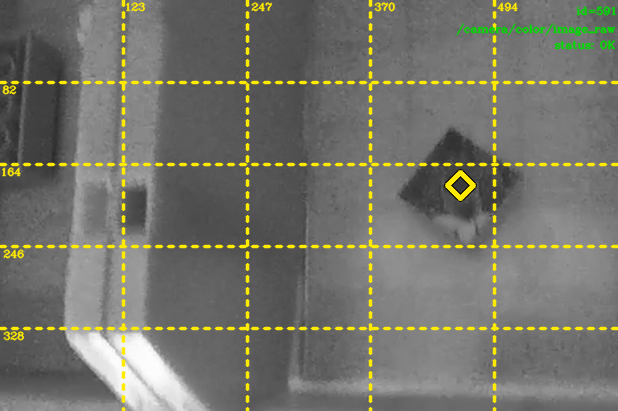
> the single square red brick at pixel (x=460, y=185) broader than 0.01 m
Yes.
